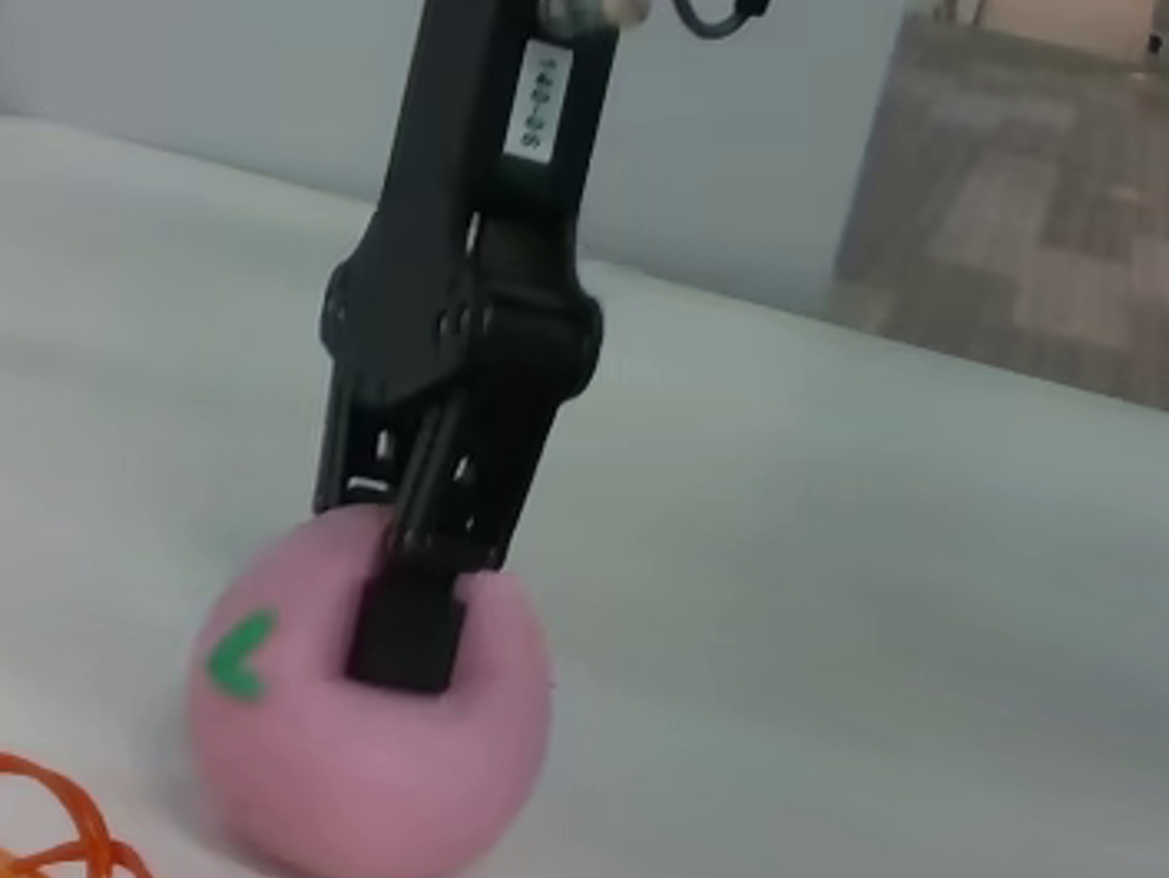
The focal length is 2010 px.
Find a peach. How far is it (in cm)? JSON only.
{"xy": [369, 773], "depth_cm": 35.4}
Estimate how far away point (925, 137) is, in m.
3.830
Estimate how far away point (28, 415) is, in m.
0.582
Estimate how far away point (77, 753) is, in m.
0.412
